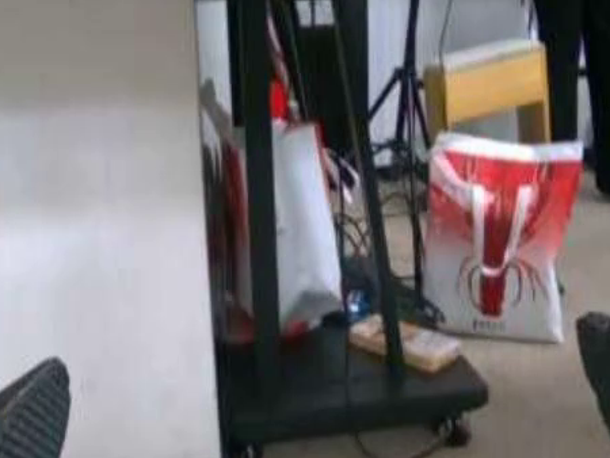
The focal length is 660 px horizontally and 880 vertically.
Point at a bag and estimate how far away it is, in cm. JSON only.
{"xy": [502, 197], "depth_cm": 130.3}
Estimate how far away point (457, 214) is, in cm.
134.1
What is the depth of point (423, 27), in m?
2.786
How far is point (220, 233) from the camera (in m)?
1.138
